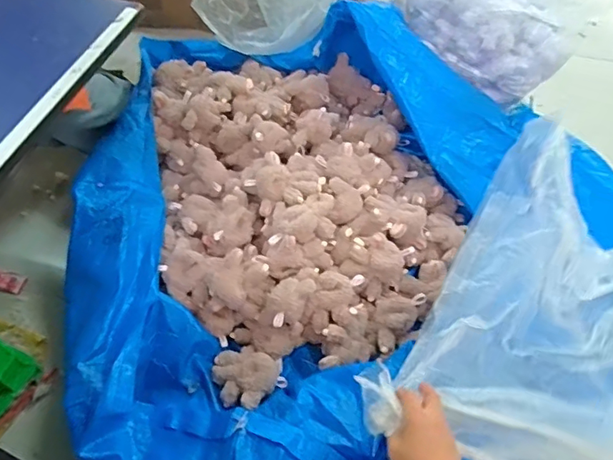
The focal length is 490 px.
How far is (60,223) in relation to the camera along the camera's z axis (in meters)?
1.15

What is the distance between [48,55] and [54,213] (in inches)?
24.33

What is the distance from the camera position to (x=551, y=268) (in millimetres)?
783

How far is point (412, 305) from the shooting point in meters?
0.94

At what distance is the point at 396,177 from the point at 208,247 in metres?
0.46

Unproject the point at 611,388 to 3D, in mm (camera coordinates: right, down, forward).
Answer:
(466, 241, 753)

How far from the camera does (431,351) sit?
28.89 inches

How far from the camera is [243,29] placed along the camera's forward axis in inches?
52.11

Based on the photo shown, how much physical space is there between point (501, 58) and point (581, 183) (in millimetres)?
331

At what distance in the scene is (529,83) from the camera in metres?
1.17

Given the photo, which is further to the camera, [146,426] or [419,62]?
[419,62]

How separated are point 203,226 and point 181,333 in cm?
22.2

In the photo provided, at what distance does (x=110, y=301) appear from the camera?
34.57 inches

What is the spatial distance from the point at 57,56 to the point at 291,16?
2.499 feet

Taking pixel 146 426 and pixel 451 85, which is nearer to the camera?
pixel 146 426

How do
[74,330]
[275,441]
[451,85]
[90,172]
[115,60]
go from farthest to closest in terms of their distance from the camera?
1. [115,60]
2. [451,85]
3. [90,172]
4. [74,330]
5. [275,441]

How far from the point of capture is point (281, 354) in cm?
92.2

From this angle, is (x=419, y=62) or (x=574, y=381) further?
(x=419, y=62)

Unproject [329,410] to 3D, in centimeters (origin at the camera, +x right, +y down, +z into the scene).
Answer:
(3.5, 28.3, 77.5)

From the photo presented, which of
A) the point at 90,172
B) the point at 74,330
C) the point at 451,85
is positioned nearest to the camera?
the point at 74,330

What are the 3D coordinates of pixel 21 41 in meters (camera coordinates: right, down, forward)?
(-0.367, -0.243, 0.635)

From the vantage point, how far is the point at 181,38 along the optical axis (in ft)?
4.27

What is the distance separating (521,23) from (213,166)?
0.74 metres
